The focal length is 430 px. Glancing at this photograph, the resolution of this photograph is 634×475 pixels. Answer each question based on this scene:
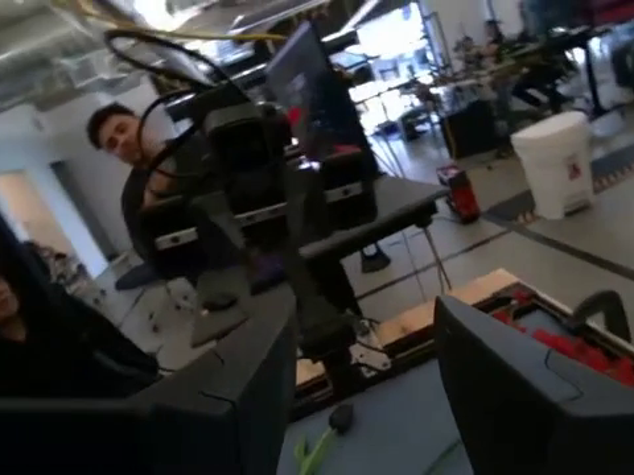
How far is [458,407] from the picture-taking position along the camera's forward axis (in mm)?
89

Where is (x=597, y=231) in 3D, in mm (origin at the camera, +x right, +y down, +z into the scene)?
(1719, -37, 2569)

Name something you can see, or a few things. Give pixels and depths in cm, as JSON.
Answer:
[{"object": "table", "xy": [396, 425], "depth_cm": 64.1}]

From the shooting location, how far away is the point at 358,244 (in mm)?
1100

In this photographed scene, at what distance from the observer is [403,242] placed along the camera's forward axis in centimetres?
352.6

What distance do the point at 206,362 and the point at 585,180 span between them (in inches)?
131.55

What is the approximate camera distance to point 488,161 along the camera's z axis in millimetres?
4726

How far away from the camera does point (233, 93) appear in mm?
392

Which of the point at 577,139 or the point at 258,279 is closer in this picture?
the point at 258,279

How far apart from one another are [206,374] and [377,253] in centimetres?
338.3

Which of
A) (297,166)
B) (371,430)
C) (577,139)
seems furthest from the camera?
(577,139)

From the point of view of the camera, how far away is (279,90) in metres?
1.415

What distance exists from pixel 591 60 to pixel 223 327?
4.816 m

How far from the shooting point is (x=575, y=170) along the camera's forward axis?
2786 millimetres

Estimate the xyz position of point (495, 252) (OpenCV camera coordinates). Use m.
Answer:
(1.196, 0.101, 2.835)

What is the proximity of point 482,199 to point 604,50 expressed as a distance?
7.168 feet

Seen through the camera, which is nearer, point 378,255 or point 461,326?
point 461,326

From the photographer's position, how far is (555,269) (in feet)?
7.843
